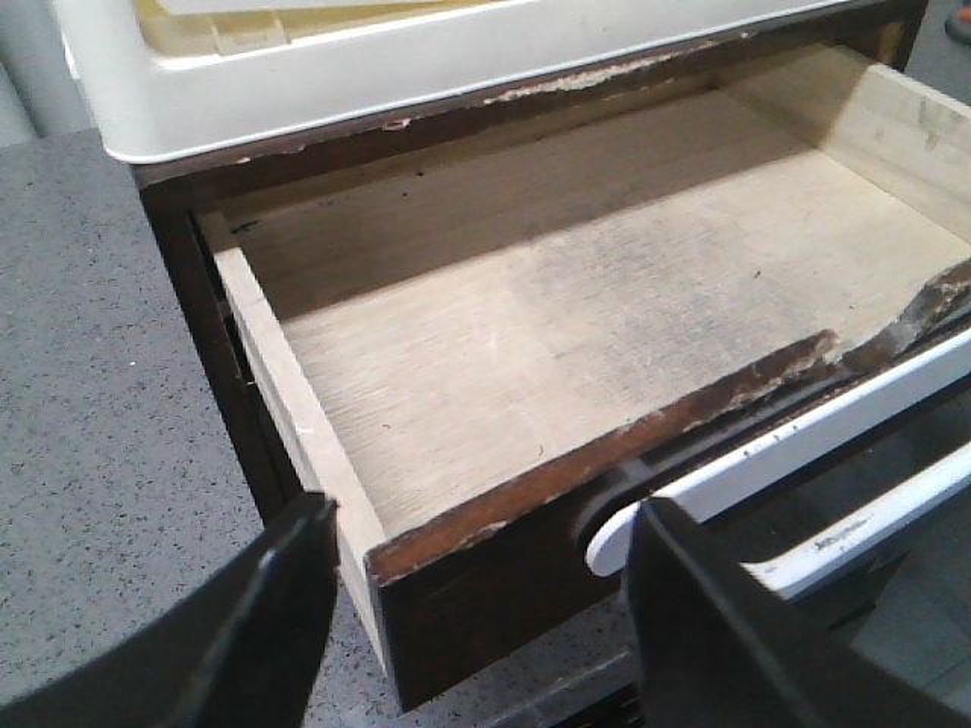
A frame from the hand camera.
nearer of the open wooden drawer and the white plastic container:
the white plastic container
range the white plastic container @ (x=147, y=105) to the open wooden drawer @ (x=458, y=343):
0.14 m
